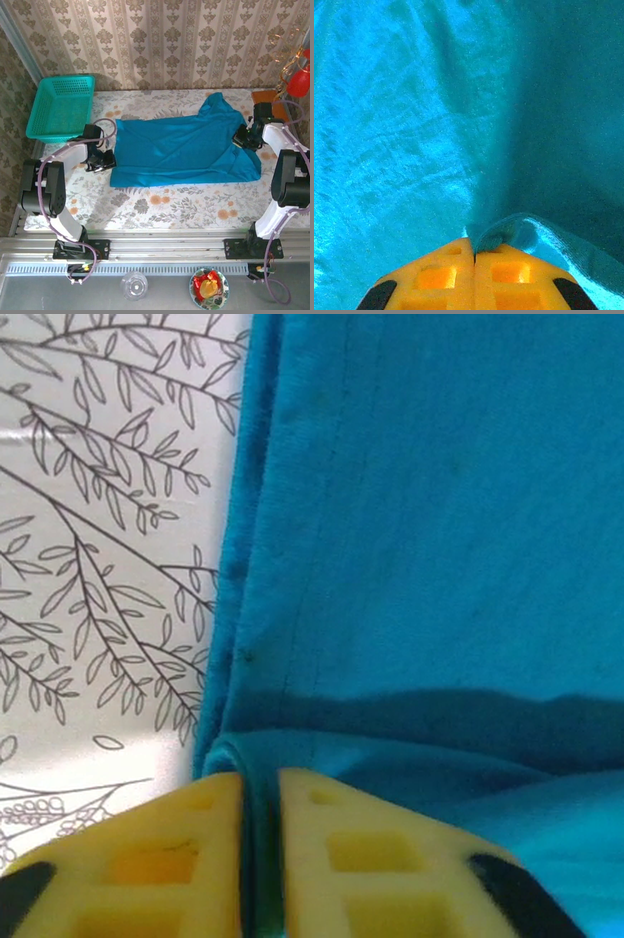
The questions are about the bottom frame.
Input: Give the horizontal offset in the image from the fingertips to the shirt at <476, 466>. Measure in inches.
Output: Right 1.7 inches
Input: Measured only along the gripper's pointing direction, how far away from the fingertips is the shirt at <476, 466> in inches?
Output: 1.6 inches
